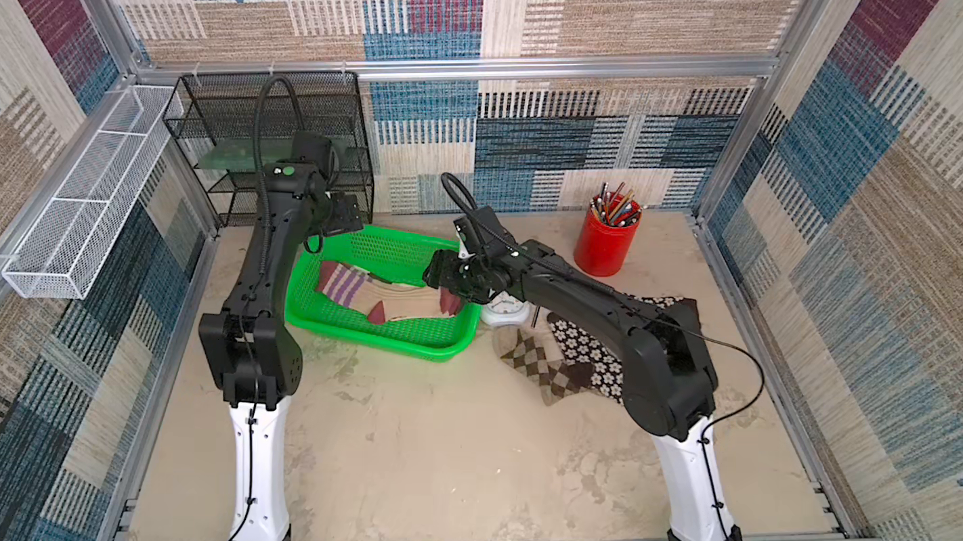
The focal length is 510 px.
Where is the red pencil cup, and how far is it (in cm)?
(605, 238), 103.6 cm
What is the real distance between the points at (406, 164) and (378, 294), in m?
0.31
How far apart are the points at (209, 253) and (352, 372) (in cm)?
51.6
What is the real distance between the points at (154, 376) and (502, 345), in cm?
69.1
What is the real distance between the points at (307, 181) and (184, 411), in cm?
53.8
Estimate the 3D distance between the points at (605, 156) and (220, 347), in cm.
91.3
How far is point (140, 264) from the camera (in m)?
0.98
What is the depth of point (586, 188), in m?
1.23
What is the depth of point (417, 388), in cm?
96.8
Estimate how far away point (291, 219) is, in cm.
66.3
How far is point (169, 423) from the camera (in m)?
0.93
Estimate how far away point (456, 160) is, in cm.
115.9
